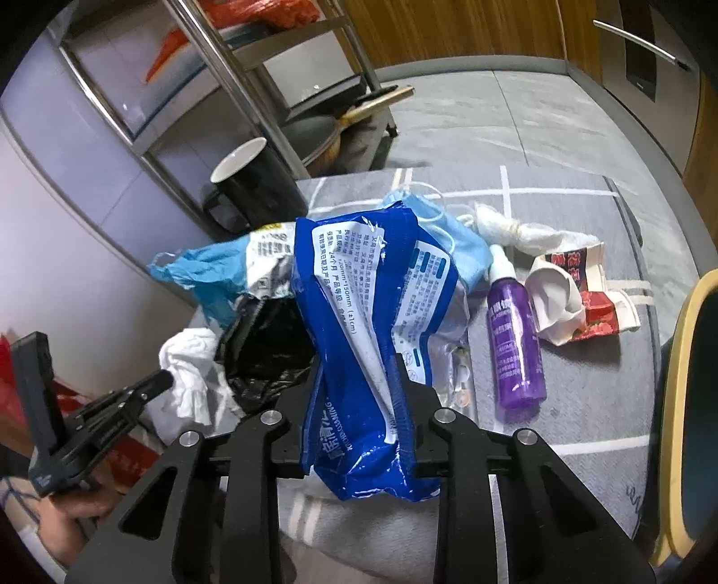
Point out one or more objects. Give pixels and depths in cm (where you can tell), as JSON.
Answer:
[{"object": "blue face mask", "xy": [453, 238], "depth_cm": 19.5}, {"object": "purple spray bottle", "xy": [515, 333], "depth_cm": 15.3}, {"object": "red-and-white carton", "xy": [600, 304]}, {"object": "black plastic bag", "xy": [264, 345], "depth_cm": 14.3}]

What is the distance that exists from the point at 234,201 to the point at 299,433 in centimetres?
28.9

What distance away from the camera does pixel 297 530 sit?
0.492 ft

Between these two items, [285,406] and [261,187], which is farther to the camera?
[261,187]

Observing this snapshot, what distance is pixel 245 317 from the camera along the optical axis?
0.140 meters

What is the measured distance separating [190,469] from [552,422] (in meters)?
0.194

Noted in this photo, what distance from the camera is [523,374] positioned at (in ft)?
0.453

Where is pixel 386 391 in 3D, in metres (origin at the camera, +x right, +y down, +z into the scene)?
(0.010, 0.037, 0.105)

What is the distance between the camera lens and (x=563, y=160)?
0.514 metres

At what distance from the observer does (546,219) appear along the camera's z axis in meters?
0.211

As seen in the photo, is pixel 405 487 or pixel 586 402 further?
pixel 586 402

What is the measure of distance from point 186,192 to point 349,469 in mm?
705

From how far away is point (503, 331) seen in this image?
15.8 centimetres

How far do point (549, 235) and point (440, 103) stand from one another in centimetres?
100.0

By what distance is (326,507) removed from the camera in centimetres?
15.6

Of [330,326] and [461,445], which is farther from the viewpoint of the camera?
[330,326]

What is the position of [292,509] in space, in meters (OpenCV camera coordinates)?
(-0.052, 0.162, 0.161)

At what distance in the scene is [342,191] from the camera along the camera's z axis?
13.33 inches
